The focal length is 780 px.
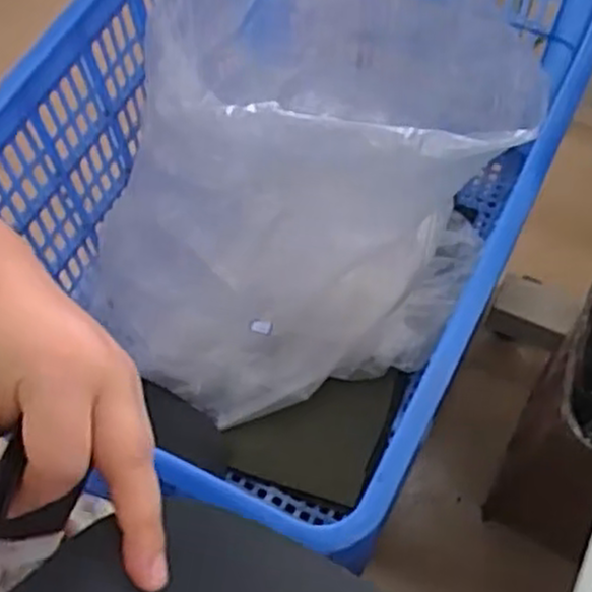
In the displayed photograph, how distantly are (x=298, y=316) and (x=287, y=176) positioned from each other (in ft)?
0.557

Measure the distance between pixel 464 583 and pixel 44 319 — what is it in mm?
835

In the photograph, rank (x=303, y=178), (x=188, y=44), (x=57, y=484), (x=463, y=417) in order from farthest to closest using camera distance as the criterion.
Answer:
(x=463, y=417)
(x=188, y=44)
(x=303, y=178)
(x=57, y=484)

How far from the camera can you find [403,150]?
0.623 metres

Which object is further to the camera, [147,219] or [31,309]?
[147,219]

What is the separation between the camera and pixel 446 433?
1.096 metres

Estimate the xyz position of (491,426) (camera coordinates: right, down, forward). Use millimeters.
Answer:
(272, 182, 1077)

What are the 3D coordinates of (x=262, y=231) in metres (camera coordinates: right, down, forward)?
(-0.031, -0.060, 0.725)

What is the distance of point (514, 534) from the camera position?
39.32 inches

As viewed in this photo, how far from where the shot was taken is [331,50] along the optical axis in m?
0.922

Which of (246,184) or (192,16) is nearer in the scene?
(246,184)

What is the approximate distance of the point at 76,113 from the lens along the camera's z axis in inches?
27.35

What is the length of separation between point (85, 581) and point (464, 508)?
2.694 feet

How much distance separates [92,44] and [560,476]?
0.756 meters

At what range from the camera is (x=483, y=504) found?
1029 mm

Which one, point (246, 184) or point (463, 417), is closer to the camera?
point (246, 184)

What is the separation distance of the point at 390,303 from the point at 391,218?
0.109 meters

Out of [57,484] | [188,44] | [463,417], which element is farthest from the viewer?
[463,417]

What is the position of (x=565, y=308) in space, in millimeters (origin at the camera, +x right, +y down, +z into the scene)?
(347, 16, 1006)

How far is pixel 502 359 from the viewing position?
1114mm

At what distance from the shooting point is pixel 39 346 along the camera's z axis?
0.966 feet

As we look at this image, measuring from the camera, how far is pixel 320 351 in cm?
79.4

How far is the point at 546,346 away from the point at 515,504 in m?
0.214
